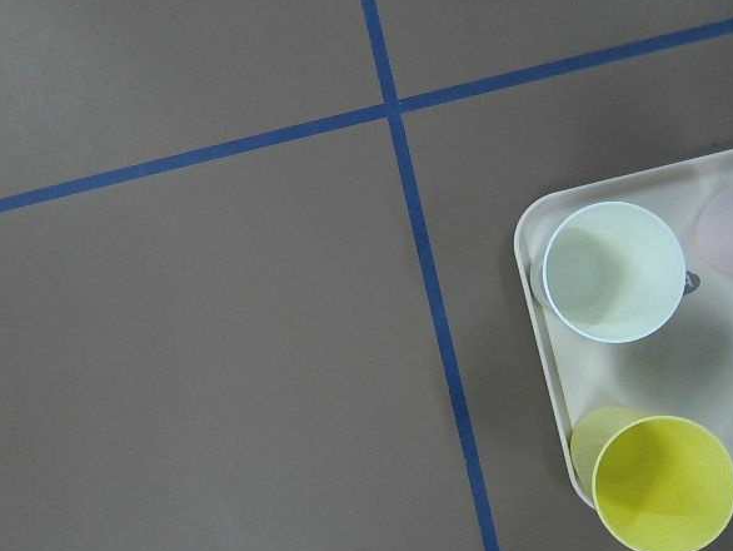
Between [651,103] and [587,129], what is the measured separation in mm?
46

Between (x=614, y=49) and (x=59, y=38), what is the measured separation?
40.1cm

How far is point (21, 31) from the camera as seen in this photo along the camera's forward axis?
0.435 meters

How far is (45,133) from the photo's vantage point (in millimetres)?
431

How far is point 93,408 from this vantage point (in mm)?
421

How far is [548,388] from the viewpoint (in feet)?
1.290

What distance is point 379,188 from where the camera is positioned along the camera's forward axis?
413mm

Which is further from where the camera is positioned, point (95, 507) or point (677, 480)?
point (95, 507)

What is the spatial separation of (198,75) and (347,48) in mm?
110

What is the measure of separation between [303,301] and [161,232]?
115 millimetres

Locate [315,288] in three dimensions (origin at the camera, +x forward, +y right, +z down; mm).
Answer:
(413, -36, 9)

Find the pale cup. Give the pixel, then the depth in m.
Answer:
(614, 271), 0.398 m

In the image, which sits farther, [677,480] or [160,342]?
[160,342]

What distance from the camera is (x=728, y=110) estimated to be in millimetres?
400

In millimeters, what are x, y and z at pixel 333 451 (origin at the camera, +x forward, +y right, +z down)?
(408, -23, 124)

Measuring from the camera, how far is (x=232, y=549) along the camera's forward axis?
410 millimetres

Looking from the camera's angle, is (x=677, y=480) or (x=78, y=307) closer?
(x=677, y=480)

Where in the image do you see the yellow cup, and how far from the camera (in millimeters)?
(664, 484), 362 millimeters

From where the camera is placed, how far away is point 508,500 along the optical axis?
0.399m
